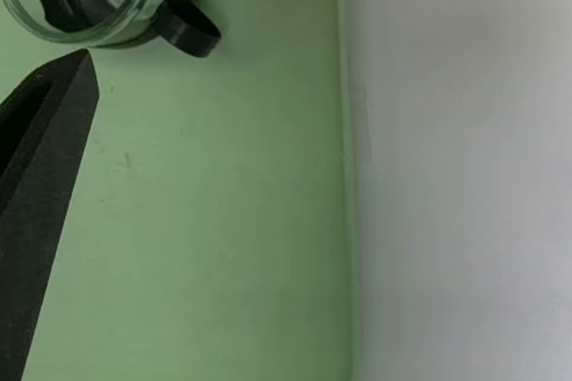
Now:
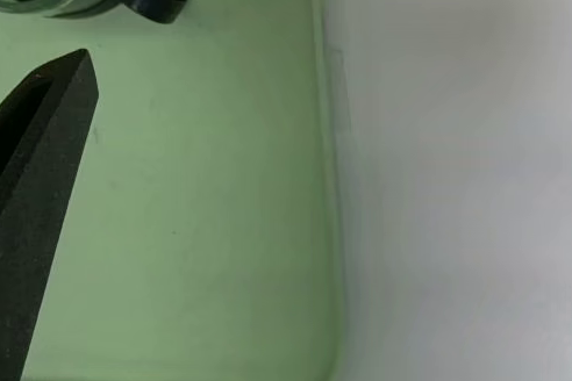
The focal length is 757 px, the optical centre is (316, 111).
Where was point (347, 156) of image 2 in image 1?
[366, 186]
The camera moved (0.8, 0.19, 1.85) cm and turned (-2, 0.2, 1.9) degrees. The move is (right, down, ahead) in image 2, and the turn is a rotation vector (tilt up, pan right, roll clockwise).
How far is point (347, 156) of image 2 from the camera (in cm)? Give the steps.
Match in image 1: (366, 186)
Lens distortion: small
With the camera's turn undone = (366, 186) rotated by (2, -0.2, -1.9) degrees = (365, 158)
Shift in x = 365 - 347 = 18 px
Pixels from centre = 365 - 316 = 49 px
Depth = (focal length · move right - pixels from centre · move ahead) / shift = (757 · 0.8 - 49 · 1.85) / 18 = (605.6 - 90.65) / 18 = 514.95 / 18 = 28.6 cm
